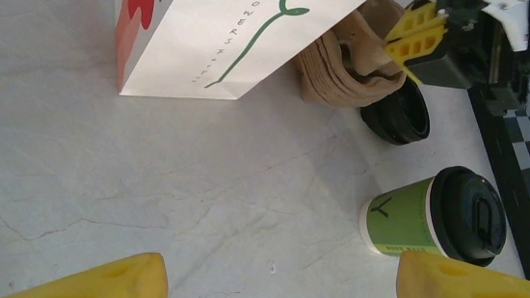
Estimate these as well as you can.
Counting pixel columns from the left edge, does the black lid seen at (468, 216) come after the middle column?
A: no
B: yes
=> B
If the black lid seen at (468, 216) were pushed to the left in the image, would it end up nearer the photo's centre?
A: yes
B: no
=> A
